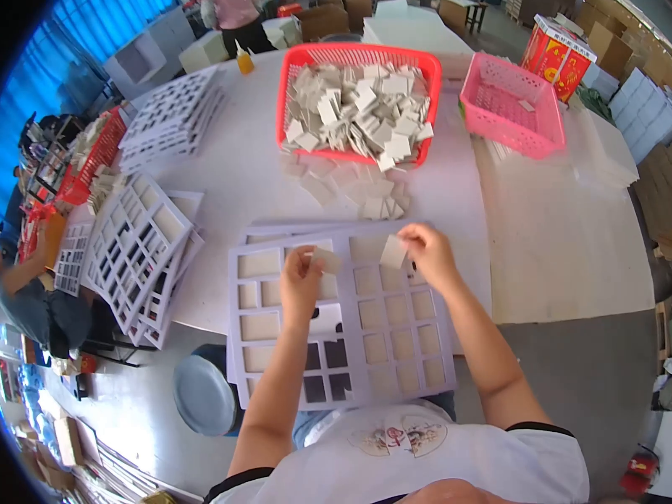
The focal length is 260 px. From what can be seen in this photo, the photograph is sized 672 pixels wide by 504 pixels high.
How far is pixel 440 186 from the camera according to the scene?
0.57 metres

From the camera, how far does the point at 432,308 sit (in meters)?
0.45

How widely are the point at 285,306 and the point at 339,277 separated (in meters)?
0.14

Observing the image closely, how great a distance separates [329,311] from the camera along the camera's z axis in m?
0.48

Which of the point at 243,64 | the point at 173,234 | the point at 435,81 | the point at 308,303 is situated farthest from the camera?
the point at 243,64

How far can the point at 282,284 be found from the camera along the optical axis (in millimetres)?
406

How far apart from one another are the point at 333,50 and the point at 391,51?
145 mm

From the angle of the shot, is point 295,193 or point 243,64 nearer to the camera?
point 295,193

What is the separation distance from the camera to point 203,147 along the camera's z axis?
0.76m

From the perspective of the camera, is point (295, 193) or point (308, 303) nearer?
point (308, 303)

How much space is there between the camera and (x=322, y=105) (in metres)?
0.54

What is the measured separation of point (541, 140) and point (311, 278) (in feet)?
2.07

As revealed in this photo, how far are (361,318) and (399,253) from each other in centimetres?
13.9

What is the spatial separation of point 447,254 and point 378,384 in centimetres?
26.0

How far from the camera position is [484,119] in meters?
0.48

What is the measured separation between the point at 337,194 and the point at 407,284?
0.883ft

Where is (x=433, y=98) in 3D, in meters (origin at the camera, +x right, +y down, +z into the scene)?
(0.204, -0.337, 0.464)

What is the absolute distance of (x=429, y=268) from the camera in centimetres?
38.1

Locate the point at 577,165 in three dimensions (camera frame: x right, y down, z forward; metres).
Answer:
(0.839, -0.316, 0.574)

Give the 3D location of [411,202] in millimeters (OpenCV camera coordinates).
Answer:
(171, -114, 566)

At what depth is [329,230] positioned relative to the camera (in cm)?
54.9

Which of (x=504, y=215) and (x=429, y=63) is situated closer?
(x=429, y=63)

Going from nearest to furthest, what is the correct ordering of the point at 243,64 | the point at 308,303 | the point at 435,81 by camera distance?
the point at 308,303 → the point at 435,81 → the point at 243,64
